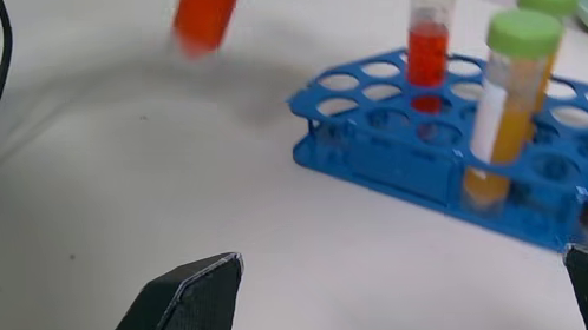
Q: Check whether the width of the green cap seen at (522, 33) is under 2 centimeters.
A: nope
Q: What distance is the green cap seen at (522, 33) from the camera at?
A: about 21.5 centimeters
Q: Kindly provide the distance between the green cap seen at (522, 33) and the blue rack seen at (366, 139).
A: about 10.7 centimeters
